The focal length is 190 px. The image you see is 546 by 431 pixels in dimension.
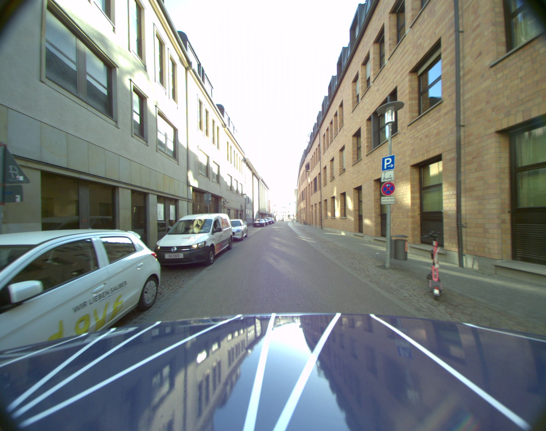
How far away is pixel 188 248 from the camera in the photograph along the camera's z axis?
5802 mm

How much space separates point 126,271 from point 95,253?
1.69 feet

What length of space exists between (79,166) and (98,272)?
16.7 ft

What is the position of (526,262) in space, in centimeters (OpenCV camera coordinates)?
(579, 103, 439)

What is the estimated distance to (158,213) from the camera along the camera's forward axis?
9.86 metres

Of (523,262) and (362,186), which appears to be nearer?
(523,262)

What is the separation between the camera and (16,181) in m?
3.60

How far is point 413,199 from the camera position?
7.62 meters

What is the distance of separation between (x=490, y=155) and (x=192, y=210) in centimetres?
1542

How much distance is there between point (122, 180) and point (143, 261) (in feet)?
18.1

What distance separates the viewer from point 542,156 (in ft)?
14.1

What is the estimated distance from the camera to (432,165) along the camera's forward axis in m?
6.91

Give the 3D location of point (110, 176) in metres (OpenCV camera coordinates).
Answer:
(-5.71, -1.44, 6.71)

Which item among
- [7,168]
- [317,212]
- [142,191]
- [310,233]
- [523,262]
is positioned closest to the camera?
[7,168]

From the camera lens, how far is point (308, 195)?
34.4 metres

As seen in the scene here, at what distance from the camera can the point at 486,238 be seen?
4874mm

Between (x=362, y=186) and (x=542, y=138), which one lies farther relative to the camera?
(x=362, y=186)

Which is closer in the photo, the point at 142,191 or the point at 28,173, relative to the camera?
the point at 28,173

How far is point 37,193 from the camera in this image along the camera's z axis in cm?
460

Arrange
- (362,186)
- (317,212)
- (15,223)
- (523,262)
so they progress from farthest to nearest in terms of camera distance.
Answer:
(317,212) > (362,186) > (523,262) > (15,223)

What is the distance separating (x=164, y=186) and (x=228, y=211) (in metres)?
12.8

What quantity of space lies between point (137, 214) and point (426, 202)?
11.9 meters

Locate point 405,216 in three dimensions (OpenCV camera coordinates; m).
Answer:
(5.49, -0.05, 7.99)
